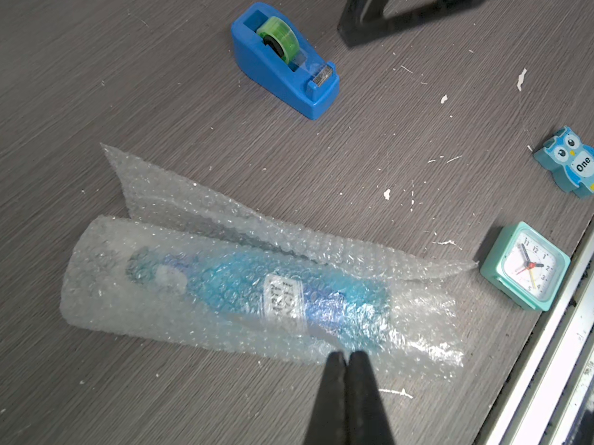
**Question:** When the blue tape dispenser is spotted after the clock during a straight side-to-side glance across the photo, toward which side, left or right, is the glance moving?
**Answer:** left

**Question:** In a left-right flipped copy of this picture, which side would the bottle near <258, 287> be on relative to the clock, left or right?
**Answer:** right

